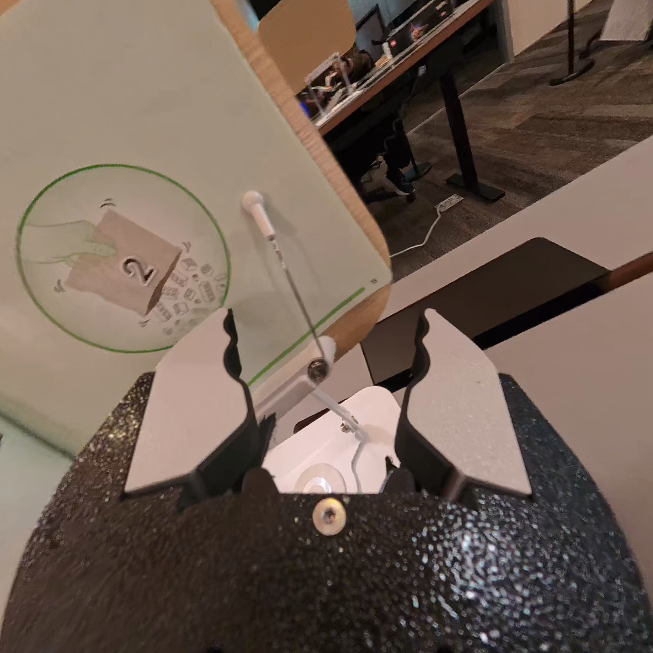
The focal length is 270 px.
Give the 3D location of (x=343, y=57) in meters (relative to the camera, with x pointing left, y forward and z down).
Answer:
(-0.091, 1.454, -1.426)

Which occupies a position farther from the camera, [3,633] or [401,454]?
[401,454]

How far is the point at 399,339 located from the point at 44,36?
0.342 m

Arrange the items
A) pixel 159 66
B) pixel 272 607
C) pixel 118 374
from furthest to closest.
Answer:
1. pixel 118 374
2. pixel 159 66
3. pixel 272 607

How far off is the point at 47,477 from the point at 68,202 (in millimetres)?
126

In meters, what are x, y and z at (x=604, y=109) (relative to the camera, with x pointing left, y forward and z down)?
(-1.583, 1.561, -1.240)

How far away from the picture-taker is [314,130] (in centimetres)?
13.5

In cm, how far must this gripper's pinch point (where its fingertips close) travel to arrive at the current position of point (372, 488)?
19.4

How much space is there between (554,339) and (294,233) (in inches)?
10.15

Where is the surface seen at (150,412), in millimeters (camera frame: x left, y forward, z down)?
(47, 73, 23)

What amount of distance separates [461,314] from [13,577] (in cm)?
37.1

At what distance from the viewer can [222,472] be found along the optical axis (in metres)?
0.067

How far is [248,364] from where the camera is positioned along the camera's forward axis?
0.151 m

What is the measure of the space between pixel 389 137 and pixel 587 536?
150.6cm

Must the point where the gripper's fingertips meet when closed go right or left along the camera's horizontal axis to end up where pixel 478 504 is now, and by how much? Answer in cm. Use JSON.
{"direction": "right", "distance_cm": 3.1}

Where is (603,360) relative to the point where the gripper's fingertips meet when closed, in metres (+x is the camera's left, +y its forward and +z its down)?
(-0.222, 0.076, 0.036)

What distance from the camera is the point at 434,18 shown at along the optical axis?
1.214 meters

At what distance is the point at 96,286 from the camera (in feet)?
0.413

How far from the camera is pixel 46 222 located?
0.117 meters

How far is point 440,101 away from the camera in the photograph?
127.62 inches

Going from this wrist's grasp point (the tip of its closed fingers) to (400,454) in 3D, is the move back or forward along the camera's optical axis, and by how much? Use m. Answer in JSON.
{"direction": "back", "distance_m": 0.067}

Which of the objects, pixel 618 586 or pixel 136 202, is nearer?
pixel 618 586

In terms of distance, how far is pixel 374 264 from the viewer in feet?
0.502

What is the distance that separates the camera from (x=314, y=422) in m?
0.332

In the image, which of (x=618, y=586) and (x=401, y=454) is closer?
(x=618, y=586)

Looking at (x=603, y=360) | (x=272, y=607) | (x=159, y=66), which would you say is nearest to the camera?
(x=272, y=607)

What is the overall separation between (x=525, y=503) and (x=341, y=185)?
144mm
